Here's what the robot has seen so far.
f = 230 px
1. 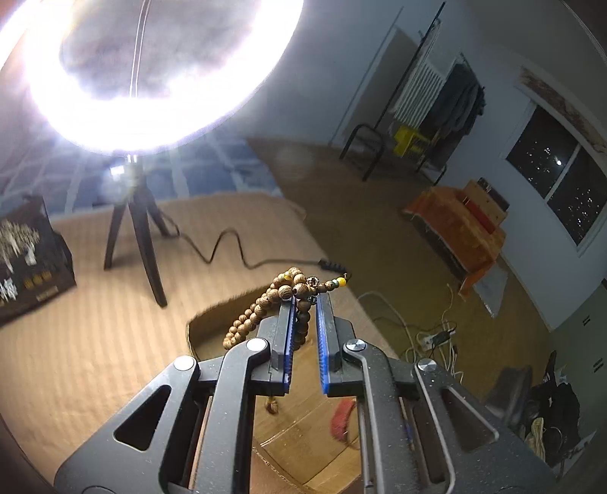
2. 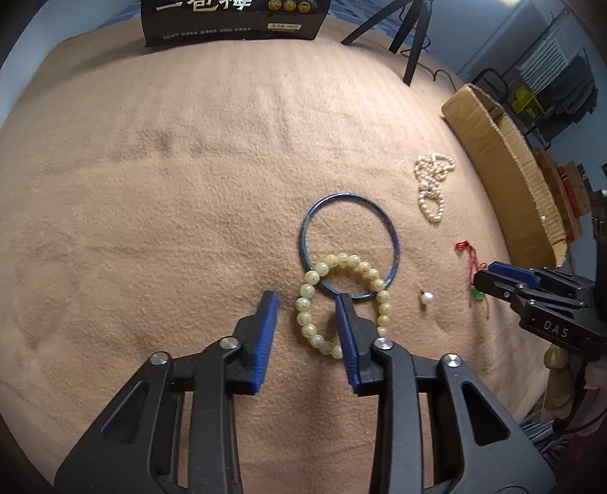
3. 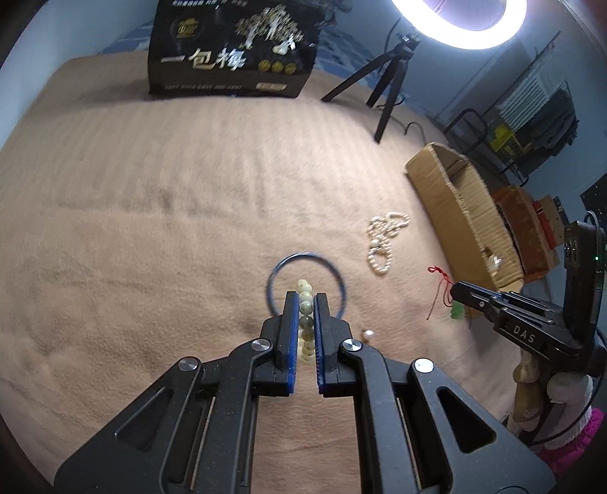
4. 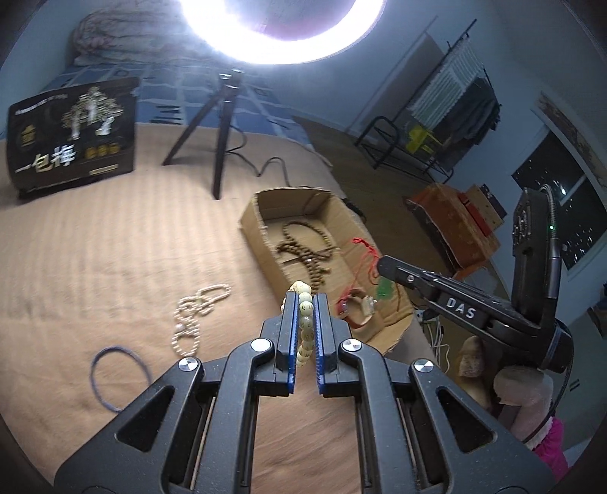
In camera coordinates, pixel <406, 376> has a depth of 61 mm.
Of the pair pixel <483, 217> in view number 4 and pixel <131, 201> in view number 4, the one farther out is pixel <483, 217> in view number 4.
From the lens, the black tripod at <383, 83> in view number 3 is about 360 mm away.
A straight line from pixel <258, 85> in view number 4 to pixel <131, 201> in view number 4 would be 907 mm long.
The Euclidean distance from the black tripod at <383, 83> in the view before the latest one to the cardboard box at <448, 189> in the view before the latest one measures 256 mm.
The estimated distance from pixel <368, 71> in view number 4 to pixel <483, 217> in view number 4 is 1523 mm.
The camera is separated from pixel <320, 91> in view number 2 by 195 mm.
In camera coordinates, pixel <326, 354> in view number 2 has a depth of 117 mm.
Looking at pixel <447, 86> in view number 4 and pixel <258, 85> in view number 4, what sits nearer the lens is pixel <258, 85> in view number 4.
